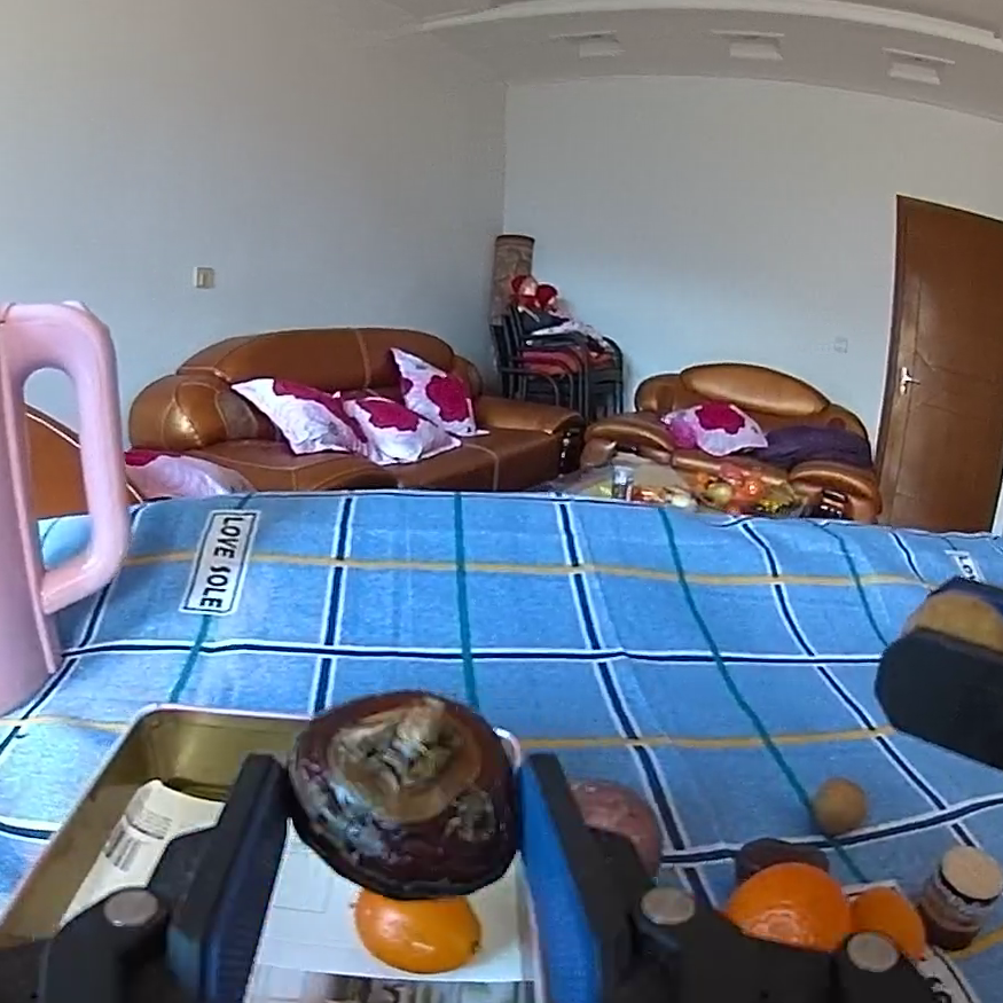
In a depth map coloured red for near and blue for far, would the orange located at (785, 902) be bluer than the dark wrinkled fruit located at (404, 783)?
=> Yes.
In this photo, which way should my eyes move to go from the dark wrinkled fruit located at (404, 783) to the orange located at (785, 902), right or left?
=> Right.
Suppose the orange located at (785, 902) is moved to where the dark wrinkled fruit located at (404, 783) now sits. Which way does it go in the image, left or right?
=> Left.
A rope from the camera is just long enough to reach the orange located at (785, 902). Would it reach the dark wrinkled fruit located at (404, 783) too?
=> Yes.
